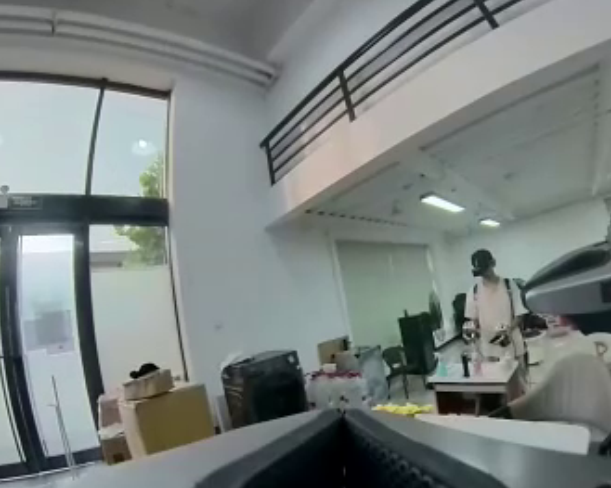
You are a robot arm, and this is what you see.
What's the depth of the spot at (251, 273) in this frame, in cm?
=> 349.2 centimeters
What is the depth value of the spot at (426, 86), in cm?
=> 199.6 centimeters
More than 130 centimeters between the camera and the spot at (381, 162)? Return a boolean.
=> true
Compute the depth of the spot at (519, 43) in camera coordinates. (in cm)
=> 140.5 centimeters
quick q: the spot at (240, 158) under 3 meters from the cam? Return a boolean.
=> false
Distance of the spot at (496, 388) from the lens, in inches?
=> 57.7 inches
